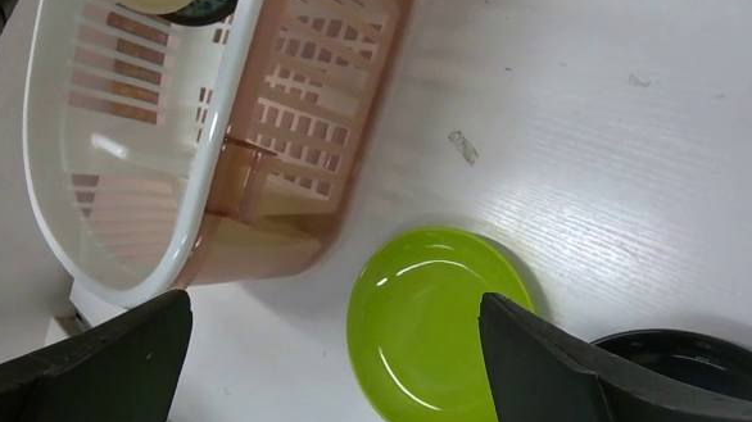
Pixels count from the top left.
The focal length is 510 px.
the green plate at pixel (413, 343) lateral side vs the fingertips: right
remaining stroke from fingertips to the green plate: 3.8 inches
